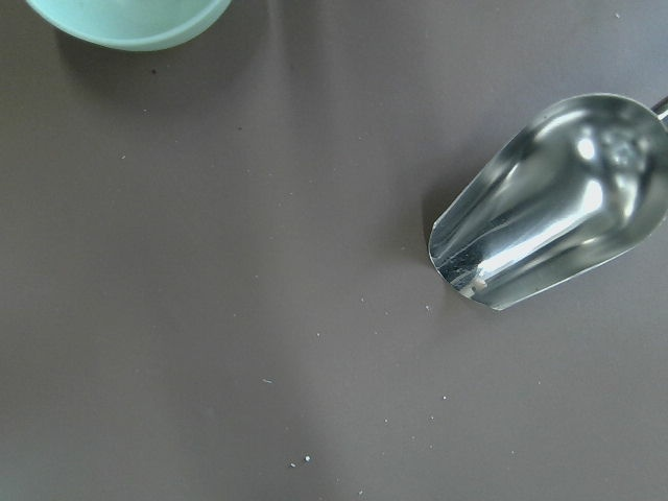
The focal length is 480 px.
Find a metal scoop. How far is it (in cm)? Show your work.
Pixel: (571, 193)
Edges: (524, 128), (593, 268)
Apparent size = sqrt((593 - 524)^2 + (268 - 128)^2) = 156 px
Actual size ≈ 9.6 cm
Distance from the camera = focal length * actual size / apparent size = 480 * 9.6 / 156 = 29.5 cm
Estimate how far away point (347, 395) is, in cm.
32.6
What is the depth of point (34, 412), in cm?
32.5
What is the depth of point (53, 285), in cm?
31.8
